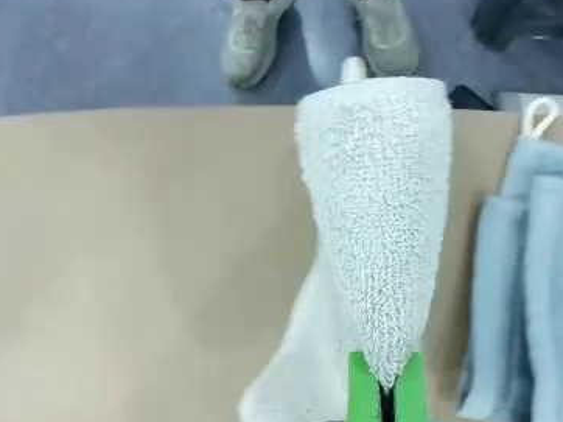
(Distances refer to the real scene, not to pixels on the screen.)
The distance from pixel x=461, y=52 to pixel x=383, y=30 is 25.0 centimetres.
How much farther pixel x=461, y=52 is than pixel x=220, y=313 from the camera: 86.9 centimetres.
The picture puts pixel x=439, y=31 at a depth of 124.8 centimetres.
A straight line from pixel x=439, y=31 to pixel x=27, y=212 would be 110.1 centimetres long.
